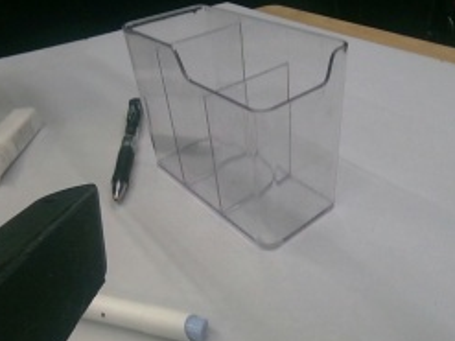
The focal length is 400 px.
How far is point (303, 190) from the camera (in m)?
0.217
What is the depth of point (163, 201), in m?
0.265
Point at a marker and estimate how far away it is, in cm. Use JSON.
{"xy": [144, 317], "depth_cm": 18.1}
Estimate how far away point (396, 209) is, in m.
0.246
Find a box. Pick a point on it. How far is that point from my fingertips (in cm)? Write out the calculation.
Where the fingertips would meet: at (280, 196), depth: about 11.2 cm
Box: at (245, 118), depth: about 17.9 cm
Forward = object depth - fingertip depth = 17.9 - 11.2 = 6.7 cm
Right of the fingertips: about -1.0 cm
Down from the fingertips: about -3.1 cm
Straight-line distance = sqrt(forward^2 + right^2 + down^2) = sqrt(6.7^2 + (-1.0)^2 + (-3.1)^2) = 7.4 cm
